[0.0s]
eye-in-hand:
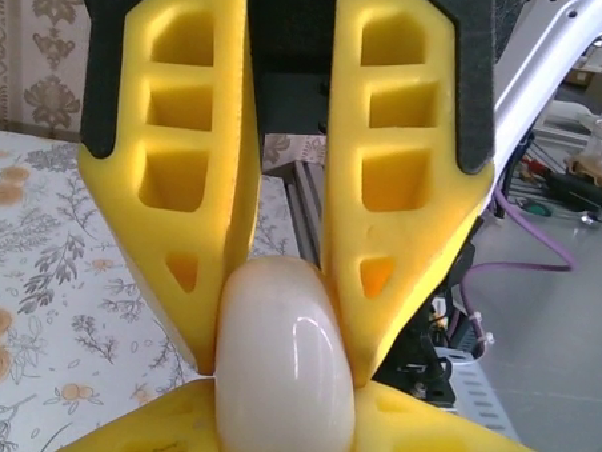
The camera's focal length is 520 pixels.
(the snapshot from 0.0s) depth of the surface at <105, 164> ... 3 in.
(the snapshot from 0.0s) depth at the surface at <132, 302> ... 17 in.
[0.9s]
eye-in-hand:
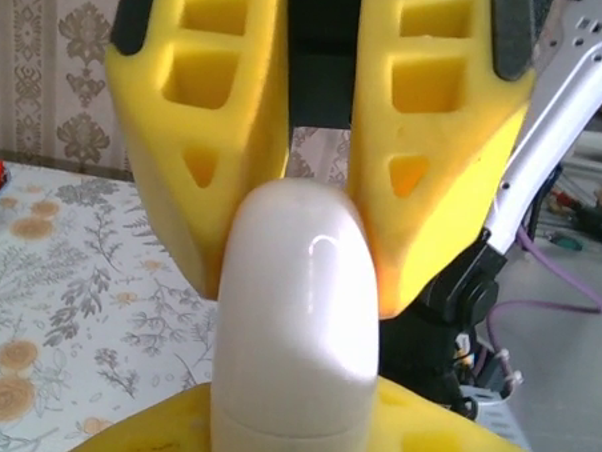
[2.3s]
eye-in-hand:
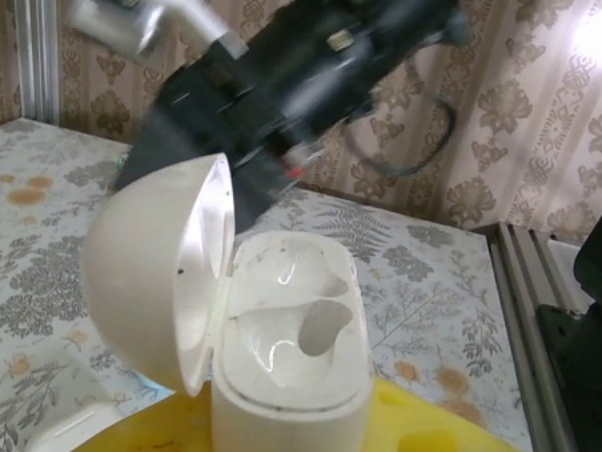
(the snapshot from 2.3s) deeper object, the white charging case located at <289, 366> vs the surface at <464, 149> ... The surface at <464, 149>.
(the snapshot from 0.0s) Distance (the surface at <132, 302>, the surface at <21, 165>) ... 9 in.
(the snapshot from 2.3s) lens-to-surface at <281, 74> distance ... 9 in.
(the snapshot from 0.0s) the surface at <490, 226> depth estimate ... 29 in.
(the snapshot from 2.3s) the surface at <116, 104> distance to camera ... 32 in.
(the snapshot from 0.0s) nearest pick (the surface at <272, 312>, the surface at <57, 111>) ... The surface at <272, 312>.
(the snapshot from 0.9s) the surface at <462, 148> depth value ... 3 in.
